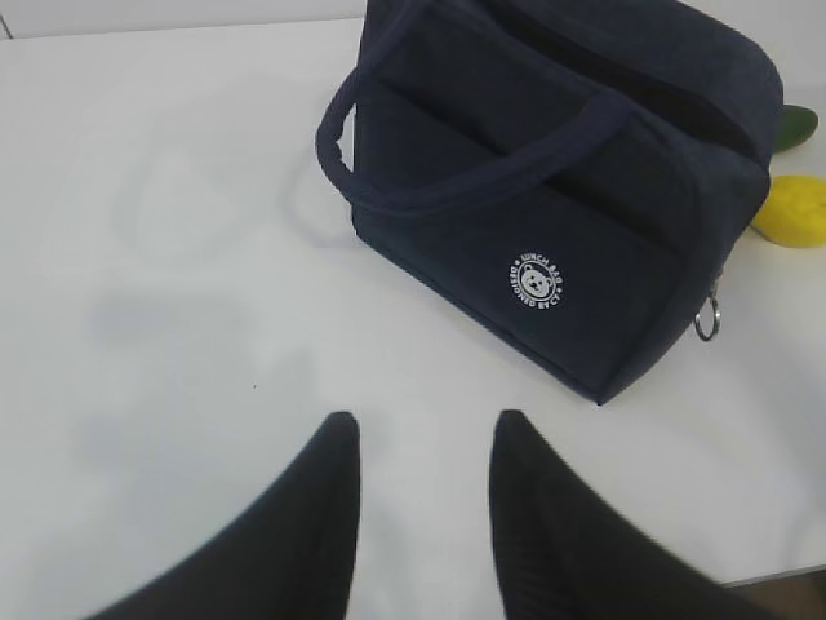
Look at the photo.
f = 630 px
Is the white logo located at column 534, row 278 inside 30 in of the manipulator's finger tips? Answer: yep
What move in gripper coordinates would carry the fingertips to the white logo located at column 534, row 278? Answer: right 2.7 in, down 2.2 in and forward 10.4 in
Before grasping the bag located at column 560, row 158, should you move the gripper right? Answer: yep
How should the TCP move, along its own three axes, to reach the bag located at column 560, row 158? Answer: right 2.6 in, up 1.0 in and forward 8.1 in
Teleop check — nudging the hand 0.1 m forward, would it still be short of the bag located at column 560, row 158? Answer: yep
